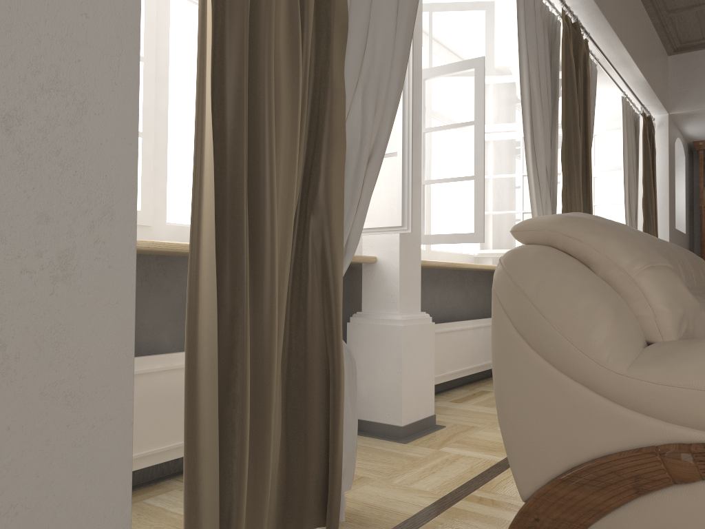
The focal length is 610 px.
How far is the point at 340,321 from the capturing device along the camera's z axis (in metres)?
1.61

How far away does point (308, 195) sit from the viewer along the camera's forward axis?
1612mm

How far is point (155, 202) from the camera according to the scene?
7.33 ft

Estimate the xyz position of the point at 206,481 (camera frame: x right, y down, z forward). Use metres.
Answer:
(-0.30, 0.45, 1.26)

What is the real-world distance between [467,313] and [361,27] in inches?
106

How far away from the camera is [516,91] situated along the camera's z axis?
4.99 m

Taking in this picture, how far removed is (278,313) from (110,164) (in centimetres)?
60

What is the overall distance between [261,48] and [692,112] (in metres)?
5.61

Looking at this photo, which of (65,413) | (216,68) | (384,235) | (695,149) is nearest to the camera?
(65,413)

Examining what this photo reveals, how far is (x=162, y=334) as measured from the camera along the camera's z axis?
6.96ft

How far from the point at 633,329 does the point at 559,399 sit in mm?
255

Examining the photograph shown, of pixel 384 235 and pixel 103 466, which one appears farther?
pixel 384 235

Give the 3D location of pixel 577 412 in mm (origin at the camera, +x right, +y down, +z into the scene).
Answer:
(560, 368, 1522)

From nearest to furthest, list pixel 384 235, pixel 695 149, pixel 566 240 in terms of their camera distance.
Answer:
pixel 566 240 < pixel 384 235 < pixel 695 149

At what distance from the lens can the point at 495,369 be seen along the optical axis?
65.8 inches

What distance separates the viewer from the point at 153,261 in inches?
82.5

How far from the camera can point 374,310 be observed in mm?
2797

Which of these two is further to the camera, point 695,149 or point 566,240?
point 695,149

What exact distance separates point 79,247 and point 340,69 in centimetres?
97

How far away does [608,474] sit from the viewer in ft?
4.78

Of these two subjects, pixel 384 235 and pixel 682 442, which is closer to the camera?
pixel 682 442

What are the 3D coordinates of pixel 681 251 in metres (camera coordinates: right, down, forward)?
(1.35, -0.06, 2.51)

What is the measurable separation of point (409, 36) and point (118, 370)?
1.56m
